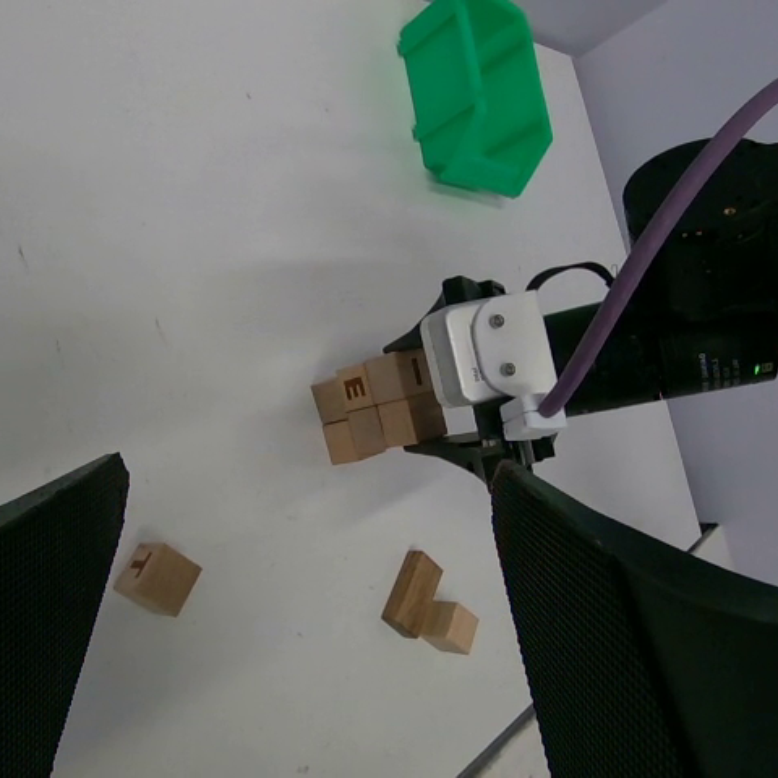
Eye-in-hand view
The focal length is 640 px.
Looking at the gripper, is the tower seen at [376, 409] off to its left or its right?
Right.
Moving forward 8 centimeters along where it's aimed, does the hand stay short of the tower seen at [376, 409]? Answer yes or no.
Yes.
